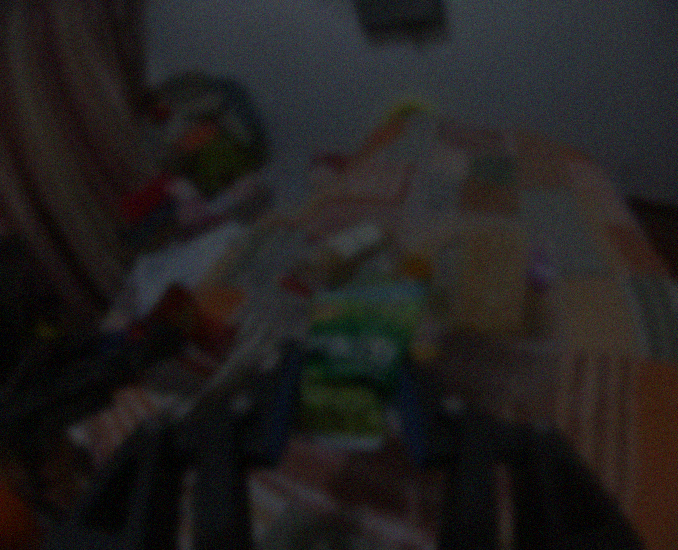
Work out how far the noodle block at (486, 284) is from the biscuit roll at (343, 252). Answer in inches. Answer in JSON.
{"answer_in": 5.5}
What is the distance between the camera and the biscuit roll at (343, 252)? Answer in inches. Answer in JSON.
{"answer_in": 9.9}
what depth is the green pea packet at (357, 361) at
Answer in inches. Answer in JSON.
{"answer_in": 4.0}
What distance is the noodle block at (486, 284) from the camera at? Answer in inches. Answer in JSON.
{"answer_in": 5.3}
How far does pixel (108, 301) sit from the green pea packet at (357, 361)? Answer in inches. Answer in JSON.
{"answer_in": 73.8}
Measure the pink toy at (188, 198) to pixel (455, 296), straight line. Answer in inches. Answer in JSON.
{"answer_in": 43.2}
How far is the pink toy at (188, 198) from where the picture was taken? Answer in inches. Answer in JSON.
{"answer_in": 39.0}
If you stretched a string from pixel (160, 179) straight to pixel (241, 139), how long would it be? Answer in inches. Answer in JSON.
{"answer_in": 27.6}
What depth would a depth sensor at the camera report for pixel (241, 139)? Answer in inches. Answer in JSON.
{"answer_in": 60.4}
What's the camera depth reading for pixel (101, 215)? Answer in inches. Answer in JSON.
{"answer_in": 49.9}
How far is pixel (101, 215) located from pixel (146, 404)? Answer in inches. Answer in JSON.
{"answer_in": 62.5}
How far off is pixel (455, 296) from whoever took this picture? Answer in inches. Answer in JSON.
{"answer_in": 5.5}
